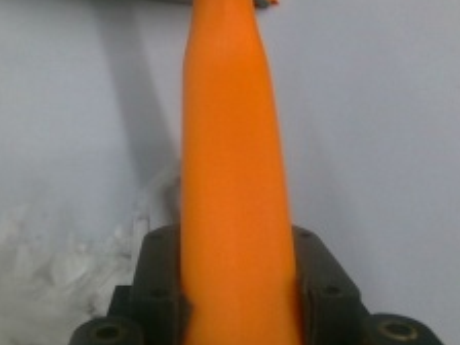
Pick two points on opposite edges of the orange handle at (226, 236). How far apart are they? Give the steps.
Real size: about 2.1 cm
Edges: (184, 238), (290, 234)
Size in the image = sqrt((290 - 184)^2 + (238 - 234)^2) = 106 px
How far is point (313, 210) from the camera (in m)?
0.172
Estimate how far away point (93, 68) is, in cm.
18.8
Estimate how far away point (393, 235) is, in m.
0.171
